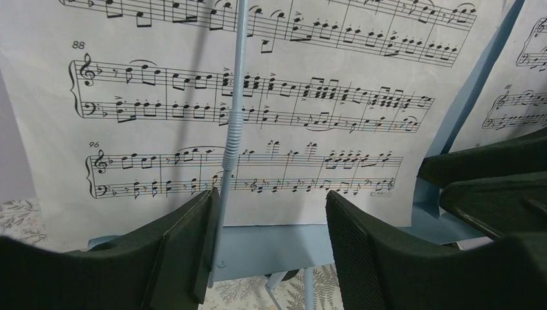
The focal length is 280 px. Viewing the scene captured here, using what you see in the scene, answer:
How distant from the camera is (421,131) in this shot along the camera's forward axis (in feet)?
0.539

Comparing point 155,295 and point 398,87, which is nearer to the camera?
point 155,295

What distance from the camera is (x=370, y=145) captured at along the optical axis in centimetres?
15.9

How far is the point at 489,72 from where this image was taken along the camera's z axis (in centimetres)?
15.4

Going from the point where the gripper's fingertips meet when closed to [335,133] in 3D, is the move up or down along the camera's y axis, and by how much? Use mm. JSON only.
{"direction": "up", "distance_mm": 32}

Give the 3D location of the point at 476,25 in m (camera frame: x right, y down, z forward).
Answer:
(0.101, -0.066, 0.137)

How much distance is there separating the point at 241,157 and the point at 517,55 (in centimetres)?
16.4

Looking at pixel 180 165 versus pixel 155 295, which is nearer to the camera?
pixel 155 295

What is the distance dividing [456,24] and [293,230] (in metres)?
0.139

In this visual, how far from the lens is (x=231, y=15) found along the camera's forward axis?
0.106m

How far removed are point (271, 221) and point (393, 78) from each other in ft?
0.340

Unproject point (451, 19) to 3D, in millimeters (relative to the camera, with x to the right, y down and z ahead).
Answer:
(85, -67, 132)

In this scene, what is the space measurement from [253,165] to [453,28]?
12.0 cm

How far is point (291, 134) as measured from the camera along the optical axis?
0.142 m

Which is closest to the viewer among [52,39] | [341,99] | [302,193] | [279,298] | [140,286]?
[140,286]

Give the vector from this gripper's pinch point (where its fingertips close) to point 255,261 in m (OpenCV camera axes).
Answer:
(-0.008, 0.037, 0.000)

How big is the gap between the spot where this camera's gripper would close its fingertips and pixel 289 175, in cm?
1.5

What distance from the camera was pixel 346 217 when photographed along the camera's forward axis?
105 mm

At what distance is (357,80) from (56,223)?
15.6 centimetres

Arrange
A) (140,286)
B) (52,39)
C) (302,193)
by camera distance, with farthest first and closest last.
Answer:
(302,193) > (52,39) > (140,286)

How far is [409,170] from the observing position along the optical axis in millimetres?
175

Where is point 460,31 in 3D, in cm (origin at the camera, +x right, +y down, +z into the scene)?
(9.3, -6.3, 13.6)

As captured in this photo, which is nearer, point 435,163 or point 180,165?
point 180,165

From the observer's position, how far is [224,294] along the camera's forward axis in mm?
559

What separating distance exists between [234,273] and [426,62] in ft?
0.480

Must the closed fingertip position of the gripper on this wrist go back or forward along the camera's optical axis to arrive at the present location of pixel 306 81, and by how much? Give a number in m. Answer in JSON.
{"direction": "back", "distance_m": 0.020}

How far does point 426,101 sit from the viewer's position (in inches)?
6.06
